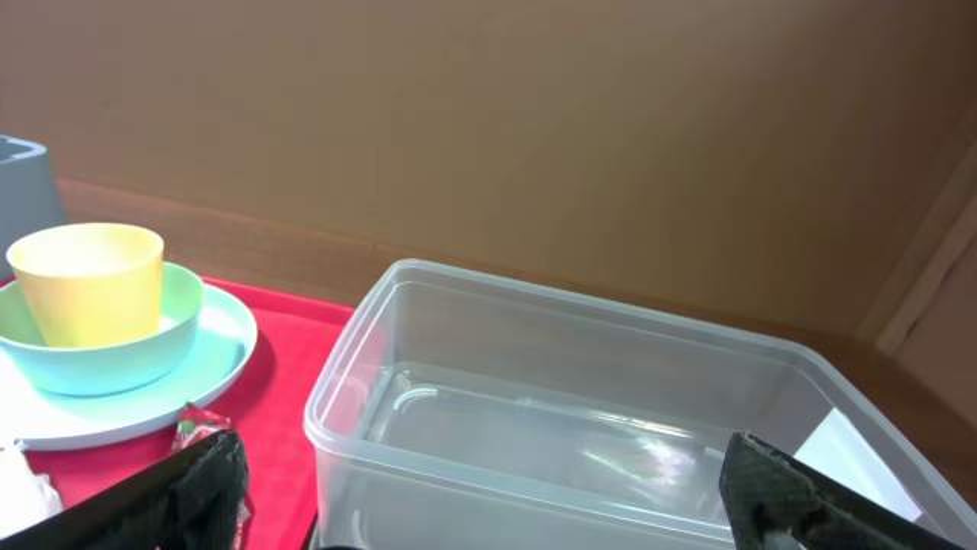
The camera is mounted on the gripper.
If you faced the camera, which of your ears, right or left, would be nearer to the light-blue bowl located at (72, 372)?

Right

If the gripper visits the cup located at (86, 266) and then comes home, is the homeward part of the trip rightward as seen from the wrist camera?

Yes

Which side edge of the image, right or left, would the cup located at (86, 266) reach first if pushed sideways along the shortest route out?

Left

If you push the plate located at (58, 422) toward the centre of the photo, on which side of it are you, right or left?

Left

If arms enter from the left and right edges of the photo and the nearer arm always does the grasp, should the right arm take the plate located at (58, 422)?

No

